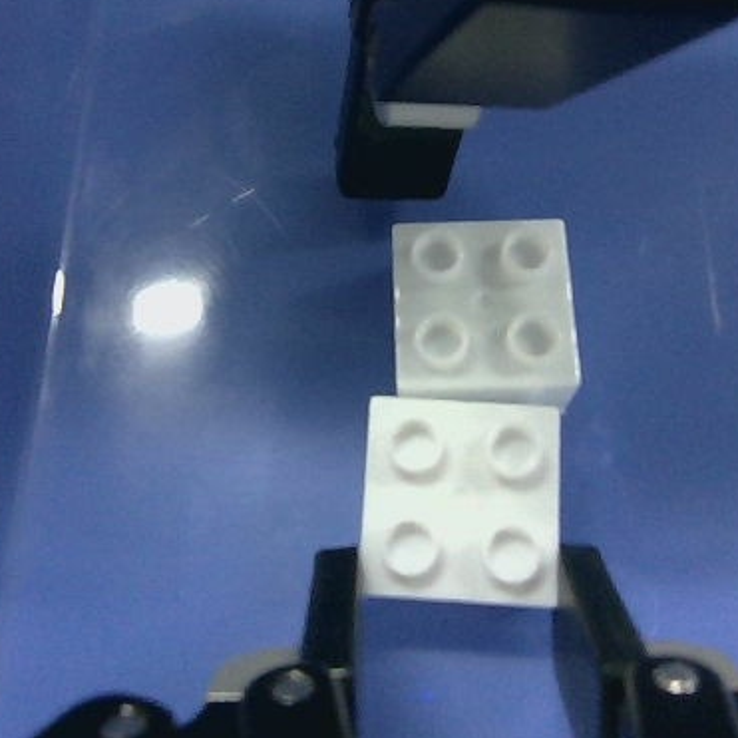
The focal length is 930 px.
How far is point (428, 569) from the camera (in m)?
0.144
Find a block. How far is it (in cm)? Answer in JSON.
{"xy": [460, 506], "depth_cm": 14.9}
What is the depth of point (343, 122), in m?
0.168
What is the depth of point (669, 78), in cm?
20.5
